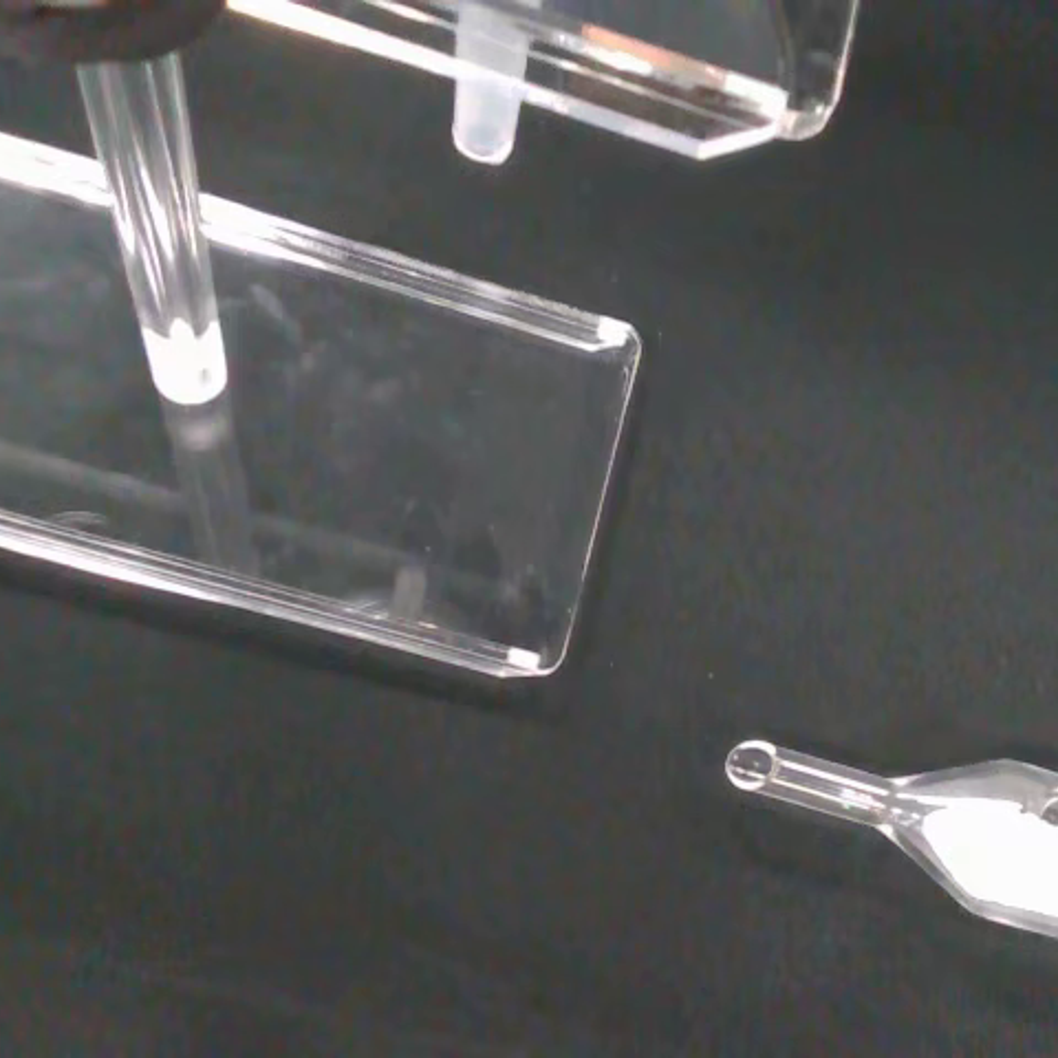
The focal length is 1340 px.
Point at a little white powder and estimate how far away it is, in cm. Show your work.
Pixel: (1019, 860)
Endpoints: (1010, 904), (1031, 816)
Size in the image = sqrt((1031 - 1010)^2 + (904 - 816)^2) = 90 px
Physical size ≈ 2.0 cm
Distance = focal length * physical size / size in the image = 1340 * 2.0 / 90 = 29.8 cm
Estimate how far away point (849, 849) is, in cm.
30.7
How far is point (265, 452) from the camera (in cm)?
31.2
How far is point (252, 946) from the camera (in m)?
0.273
